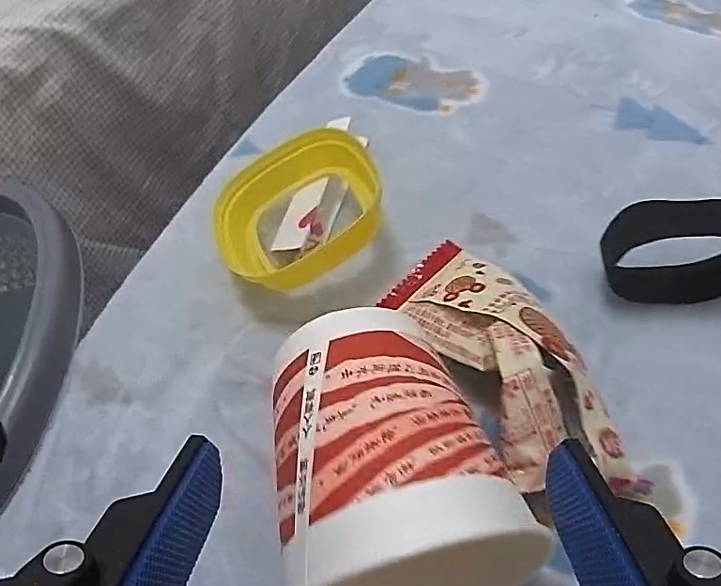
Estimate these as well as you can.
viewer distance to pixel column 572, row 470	10.1 centimeters.
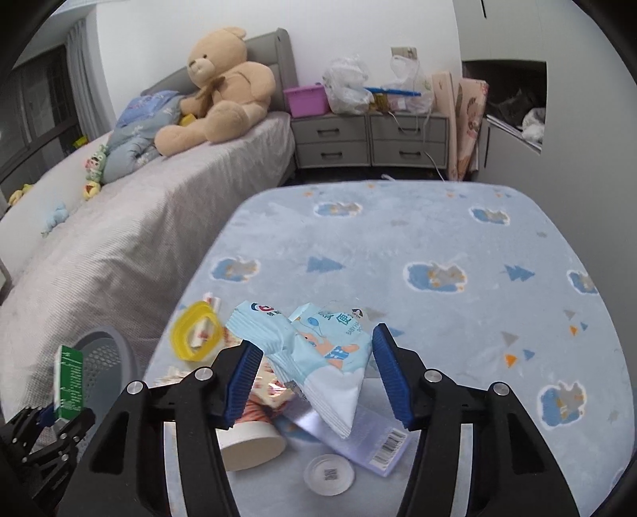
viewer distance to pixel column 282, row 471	16.1 centimeters.
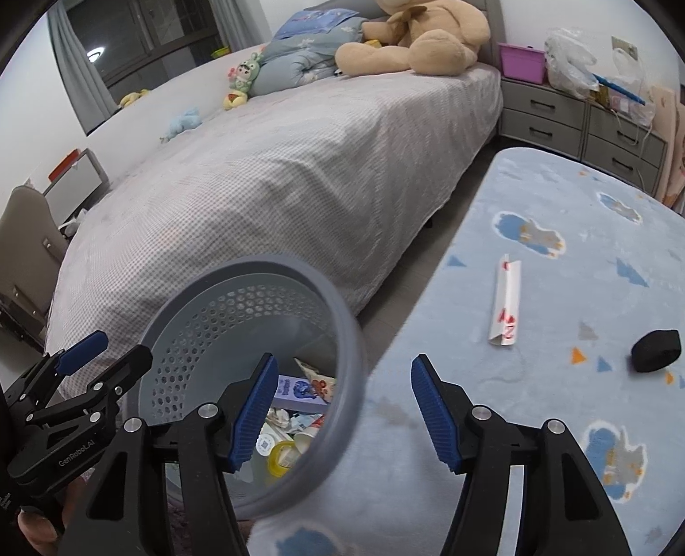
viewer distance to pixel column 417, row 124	57.4 centimeters.
